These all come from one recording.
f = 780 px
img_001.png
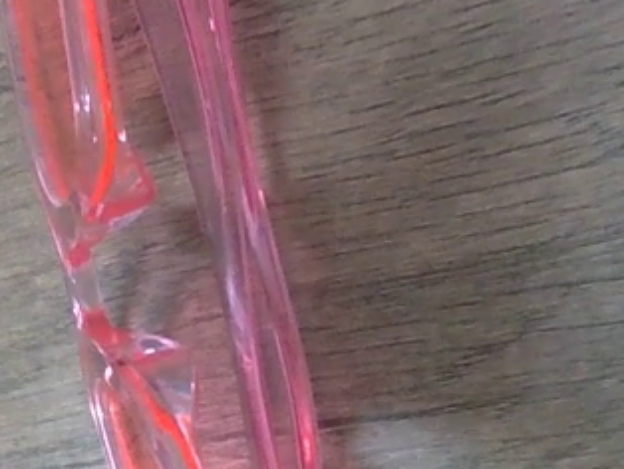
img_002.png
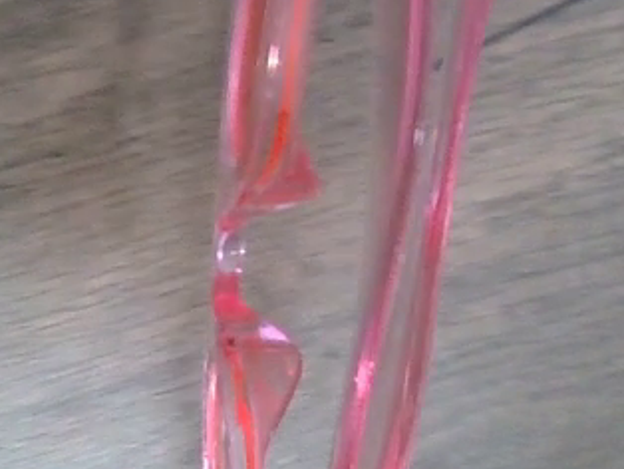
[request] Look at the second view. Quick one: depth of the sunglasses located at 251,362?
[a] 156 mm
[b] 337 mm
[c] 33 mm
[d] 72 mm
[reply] a
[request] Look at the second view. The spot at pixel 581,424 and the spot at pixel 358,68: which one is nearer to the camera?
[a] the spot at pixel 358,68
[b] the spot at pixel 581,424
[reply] a
